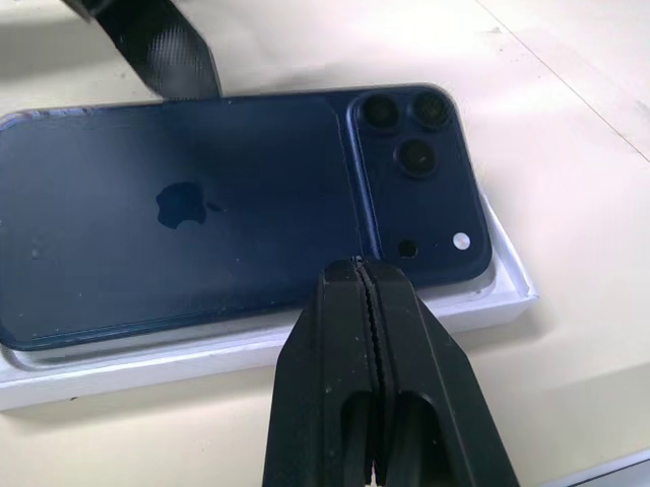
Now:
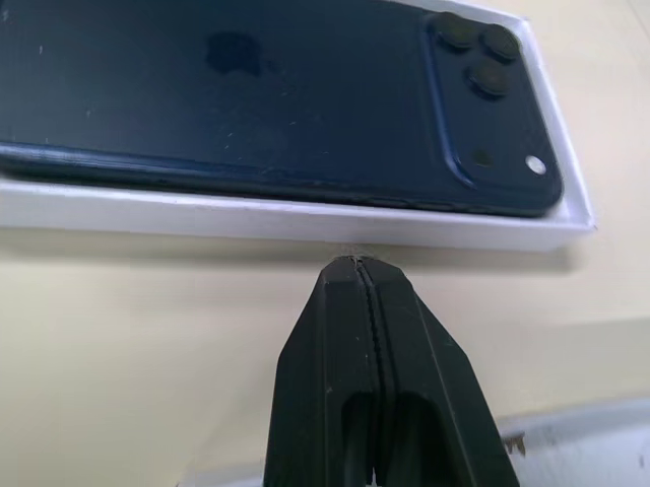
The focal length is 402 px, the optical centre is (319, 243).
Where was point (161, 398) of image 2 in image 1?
out of view
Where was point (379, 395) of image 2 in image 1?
on the gripper
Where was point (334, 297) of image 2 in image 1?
on the gripper
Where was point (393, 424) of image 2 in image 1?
on the gripper
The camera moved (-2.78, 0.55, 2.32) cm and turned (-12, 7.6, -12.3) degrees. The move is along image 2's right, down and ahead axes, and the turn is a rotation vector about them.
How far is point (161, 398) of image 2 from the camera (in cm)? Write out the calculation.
Same point in image 1: out of view, so can't triangulate
Depth by eye ~ 9.8 cm
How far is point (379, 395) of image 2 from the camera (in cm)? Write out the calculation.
Same point in image 1: it moves with the camera, so can't triangulate
Depth by eye ~ 5.8 cm
